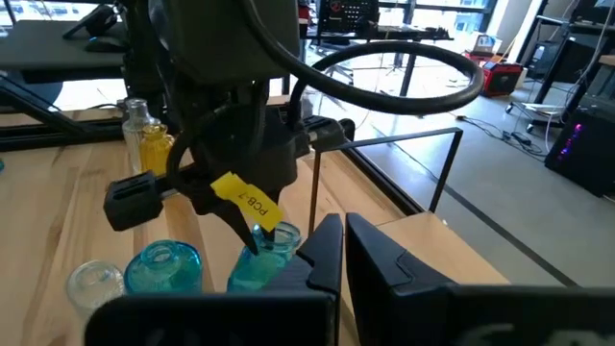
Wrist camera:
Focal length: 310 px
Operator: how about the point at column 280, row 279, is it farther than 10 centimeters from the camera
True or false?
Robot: False
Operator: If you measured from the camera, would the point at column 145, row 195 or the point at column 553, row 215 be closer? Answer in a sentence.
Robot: Of the point at column 145, row 195 and the point at column 553, row 215, the camera is closer to the point at column 145, row 195.
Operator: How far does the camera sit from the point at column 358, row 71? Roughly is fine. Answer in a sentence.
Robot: Judging by eye, the point at column 358, row 71 is 405 centimeters from the camera.
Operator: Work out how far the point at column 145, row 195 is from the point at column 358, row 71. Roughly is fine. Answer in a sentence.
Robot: The segment joining the point at column 145, row 195 and the point at column 358, row 71 has a length of 413 centimeters.
